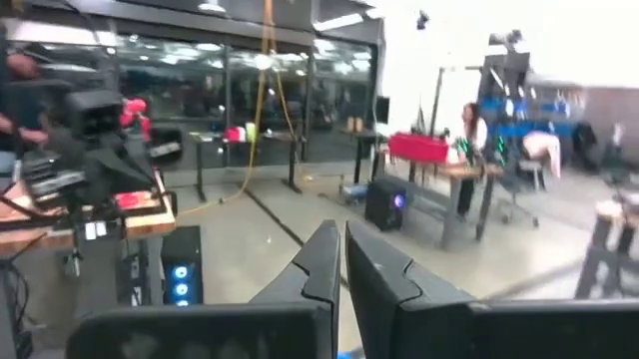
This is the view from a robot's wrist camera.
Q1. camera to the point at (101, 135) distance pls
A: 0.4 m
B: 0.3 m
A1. A

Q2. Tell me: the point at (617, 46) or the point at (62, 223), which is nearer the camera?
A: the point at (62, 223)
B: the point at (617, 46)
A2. A

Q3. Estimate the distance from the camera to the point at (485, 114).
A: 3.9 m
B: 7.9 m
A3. A

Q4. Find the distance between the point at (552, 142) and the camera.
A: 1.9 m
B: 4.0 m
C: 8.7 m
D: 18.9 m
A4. B

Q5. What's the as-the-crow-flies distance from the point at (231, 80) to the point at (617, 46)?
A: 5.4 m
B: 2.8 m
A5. A

